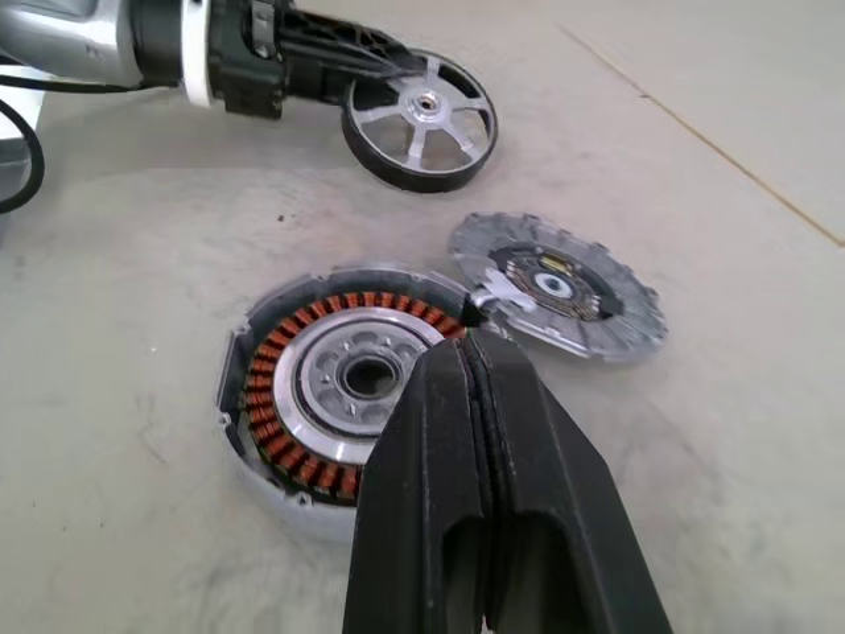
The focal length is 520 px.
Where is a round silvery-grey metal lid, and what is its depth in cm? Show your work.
Location: (594, 311)
Opposite edges: (450, 240), (666, 333)
Size in the image = sqrt((666 - 450)**2 + (333 - 240)**2) = 235 px
Actual size ~ 9.1 cm
Depth = focal length * actual size / size in the image = 520 * 9.1 / 235 = 20.1 cm
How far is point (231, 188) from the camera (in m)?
0.26
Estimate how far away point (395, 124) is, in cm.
28.2
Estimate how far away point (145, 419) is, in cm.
17.6
